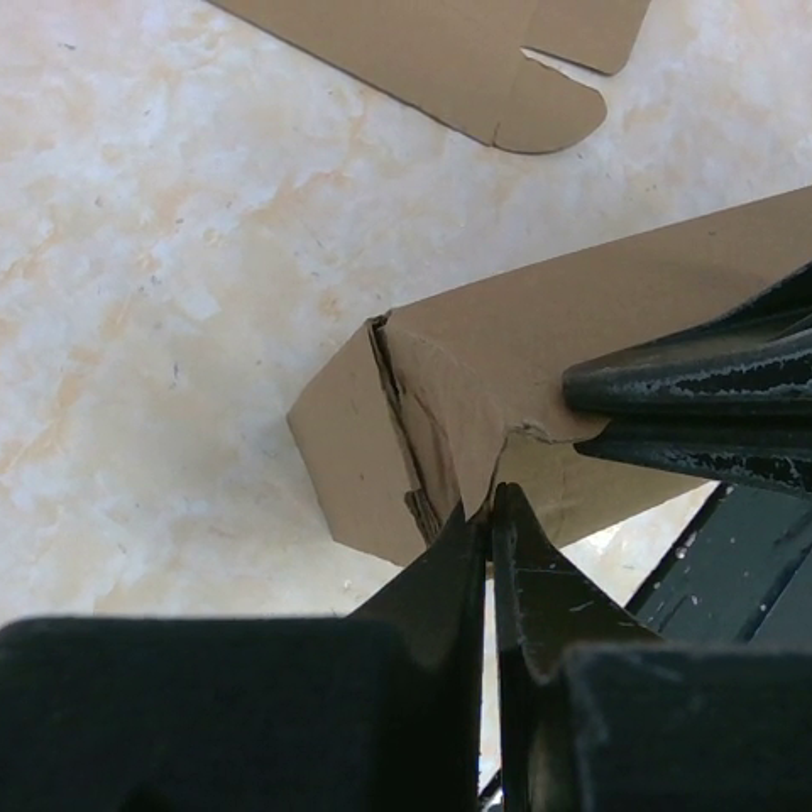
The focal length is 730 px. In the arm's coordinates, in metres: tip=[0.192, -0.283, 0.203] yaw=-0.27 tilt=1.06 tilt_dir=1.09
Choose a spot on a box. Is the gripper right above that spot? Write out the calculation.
Box: at (430, 415)
Where the gripper would land: (348, 510)
Gap right in the image ≈ -0.013 m (as if seen from straight overhead; perspective puts the point's pixel right of the landing spot)
Gap up in the image ≈ 0.017 m
Image right, in the arm's axes = (cos(yaw), sin(yaw)) = (cos(-0.27), sin(-0.27)) = (0.964, -0.267)
Image up, in the arm's axes = (-sin(yaw), cos(yaw)) = (0.267, 0.964)
Move = gap right × image right + gap up × image up = -0.013 × (0.964, -0.267) + 0.017 × (0.267, 0.964) = (-0.008, 0.020) m
Goal = tip + move = (0.192, -0.283) + (-0.008, 0.020) = (0.184, -0.263) m
Length of the move = √((-0.008)² + 0.020²) = 0.022 m
Lined up (within 0.02 m)? 0.022 ≥ 0.02, so no
